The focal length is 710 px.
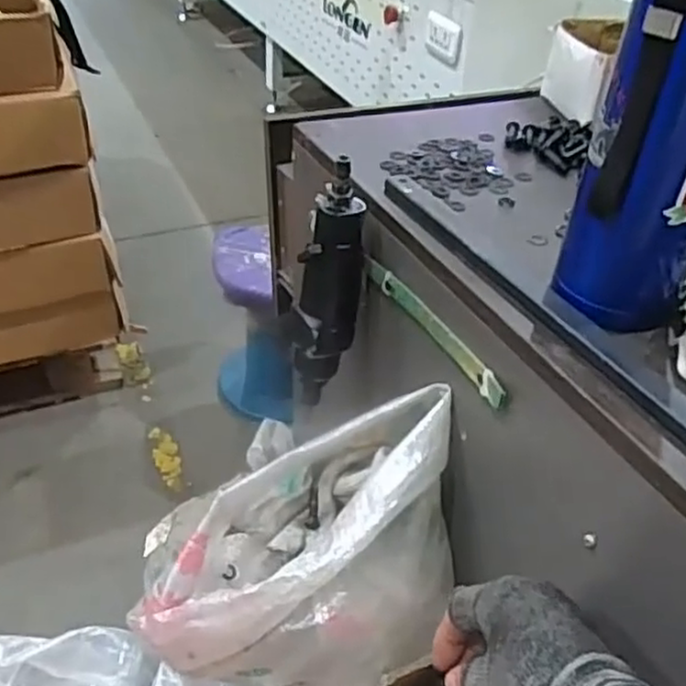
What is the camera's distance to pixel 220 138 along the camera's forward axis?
230.2 cm

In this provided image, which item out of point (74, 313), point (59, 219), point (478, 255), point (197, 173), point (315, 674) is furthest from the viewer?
point (197, 173)

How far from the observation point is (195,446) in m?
1.237

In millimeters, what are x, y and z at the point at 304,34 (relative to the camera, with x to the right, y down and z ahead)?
(-112, -888, 2055)

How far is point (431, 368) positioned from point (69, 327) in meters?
0.855

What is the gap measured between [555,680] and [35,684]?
28.11 inches

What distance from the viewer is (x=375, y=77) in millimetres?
1714

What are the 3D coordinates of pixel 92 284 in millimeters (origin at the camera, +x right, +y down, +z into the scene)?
(-408, -95, 1161)

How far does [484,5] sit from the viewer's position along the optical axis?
3.989 feet

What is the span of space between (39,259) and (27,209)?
3.03 inches

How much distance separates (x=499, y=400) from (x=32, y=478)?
908mm

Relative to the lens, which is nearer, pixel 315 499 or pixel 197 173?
pixel 315 499

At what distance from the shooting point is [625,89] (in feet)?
1.267

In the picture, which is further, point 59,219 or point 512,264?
point 59,219

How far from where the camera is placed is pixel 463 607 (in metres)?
0.404

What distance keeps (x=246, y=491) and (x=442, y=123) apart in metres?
0.419

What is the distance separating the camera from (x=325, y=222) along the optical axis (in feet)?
1.895

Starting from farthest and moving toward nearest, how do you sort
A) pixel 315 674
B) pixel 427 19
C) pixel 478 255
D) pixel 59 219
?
pixel 427 19, pixel 59 219, pixel 315 674, pixel 478 255

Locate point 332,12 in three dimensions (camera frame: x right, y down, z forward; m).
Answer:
(-0.028, -0.865, 1.869)

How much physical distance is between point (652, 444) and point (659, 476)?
0.017m

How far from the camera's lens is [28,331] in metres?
1.203

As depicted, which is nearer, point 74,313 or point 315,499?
point 315,499

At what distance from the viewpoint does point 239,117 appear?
2.459 meters
